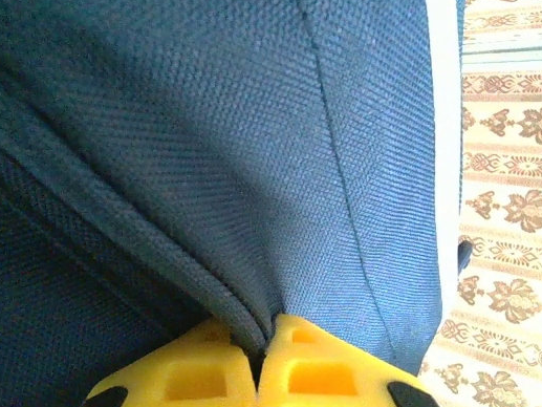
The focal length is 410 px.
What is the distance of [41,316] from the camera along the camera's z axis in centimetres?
5.9

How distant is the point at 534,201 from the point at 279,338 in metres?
0.697

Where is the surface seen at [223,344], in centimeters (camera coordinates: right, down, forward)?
(-0.9, 2.7, 7.8)

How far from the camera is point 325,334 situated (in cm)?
8.2

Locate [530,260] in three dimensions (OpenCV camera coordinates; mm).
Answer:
(391, 85, 634)

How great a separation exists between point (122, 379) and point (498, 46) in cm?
79.2

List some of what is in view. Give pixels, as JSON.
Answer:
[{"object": "navy fabric", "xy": [225, 94]}]

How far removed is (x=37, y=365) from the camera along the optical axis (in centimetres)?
6.2

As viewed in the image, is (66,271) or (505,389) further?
(505,389)

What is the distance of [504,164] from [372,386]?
72.0cm

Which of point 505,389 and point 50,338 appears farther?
point 505,389

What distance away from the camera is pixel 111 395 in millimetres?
60

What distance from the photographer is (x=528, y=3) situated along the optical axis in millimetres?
577

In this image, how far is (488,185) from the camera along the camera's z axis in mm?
686

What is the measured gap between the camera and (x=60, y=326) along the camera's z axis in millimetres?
61

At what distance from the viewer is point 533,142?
0.663 metres

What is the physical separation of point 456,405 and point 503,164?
38.7cm
